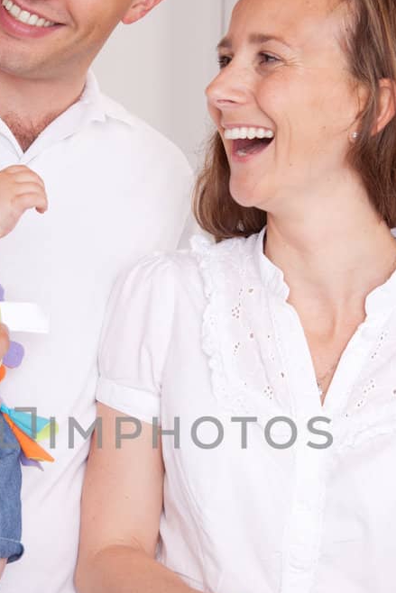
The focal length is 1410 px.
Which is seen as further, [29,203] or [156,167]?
[156,167]

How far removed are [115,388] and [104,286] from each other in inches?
6.0

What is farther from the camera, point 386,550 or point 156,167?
point 156,167

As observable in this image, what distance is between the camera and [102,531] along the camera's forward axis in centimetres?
157

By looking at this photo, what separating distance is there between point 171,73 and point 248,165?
1.75 m

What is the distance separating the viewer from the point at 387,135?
1.73m

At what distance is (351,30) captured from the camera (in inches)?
67.4

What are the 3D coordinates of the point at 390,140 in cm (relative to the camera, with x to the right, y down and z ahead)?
(23, -19, 173)

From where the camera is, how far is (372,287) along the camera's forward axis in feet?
5.56

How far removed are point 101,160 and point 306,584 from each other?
58cm

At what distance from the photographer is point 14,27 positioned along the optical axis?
1.65 m

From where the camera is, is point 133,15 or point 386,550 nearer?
point 386,550

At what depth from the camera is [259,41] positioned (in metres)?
1.70

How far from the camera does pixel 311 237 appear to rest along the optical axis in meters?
1.69

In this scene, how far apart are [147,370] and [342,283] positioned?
0.26 meters

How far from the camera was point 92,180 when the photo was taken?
173 centimetres

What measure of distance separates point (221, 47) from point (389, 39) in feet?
0.67

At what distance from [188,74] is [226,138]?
5.55ft

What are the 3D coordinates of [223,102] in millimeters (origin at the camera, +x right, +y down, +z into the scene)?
(29, -225, 1679)

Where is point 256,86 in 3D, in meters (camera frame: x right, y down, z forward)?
(0.07, -0.24, 1.68)

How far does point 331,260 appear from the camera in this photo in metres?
1.70
